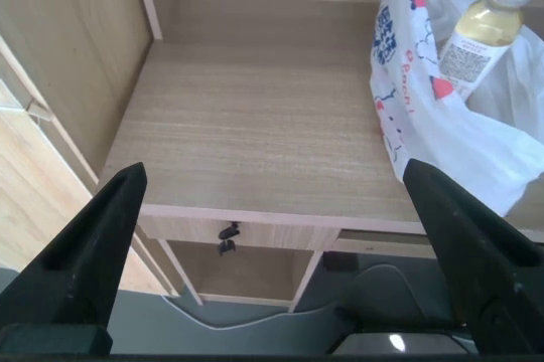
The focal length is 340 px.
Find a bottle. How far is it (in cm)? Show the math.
Pixel: (488, 28)
Edges: (459, 21), (501, 53)
Size in the image = sqrt((501 - 459)^2 + (53 - 21)^2) = 53 px
True size: about 5.7 cm
Distance = focal length * true size / size in the image = 340 * 5.7 / 53 = 36.6 cm
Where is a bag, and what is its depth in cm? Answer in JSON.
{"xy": [495, 144], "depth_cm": 29.3}
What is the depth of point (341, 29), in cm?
56.5
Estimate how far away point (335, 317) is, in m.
0.959
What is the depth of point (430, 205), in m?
0.110
